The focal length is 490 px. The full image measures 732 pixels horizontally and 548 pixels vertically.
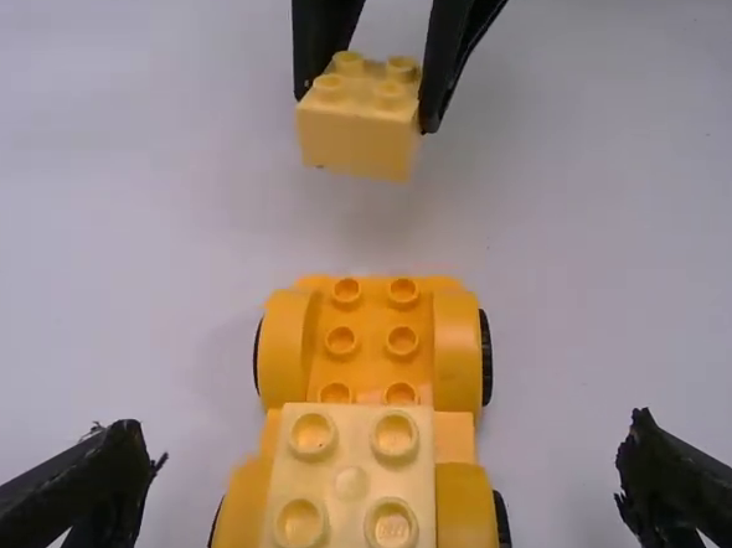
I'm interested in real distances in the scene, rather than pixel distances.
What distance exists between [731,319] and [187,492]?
0.170 m

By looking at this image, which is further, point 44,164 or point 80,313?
point 44,164

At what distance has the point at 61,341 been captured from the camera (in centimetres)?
16.7

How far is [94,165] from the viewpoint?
8.95 inches

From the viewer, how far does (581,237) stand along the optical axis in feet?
0.570

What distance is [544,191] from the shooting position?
0.190m

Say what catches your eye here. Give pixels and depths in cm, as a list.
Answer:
- pale yellow block [350,482]: 9.4 cm

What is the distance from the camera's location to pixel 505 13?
11.31 inches

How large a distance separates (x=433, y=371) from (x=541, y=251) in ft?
0.250

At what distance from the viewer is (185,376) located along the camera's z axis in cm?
15.4

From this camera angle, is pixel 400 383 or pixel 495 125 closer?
pixel 400 383

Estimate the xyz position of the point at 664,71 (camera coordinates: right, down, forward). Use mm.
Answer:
(149, -101, 235)

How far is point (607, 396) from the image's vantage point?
13.7cm

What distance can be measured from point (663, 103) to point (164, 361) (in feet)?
0.780

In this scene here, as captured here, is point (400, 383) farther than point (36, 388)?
No

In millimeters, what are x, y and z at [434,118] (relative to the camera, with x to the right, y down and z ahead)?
(20, -44, 138)

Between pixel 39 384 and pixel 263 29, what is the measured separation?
239mm

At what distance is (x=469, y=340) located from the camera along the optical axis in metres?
0.119
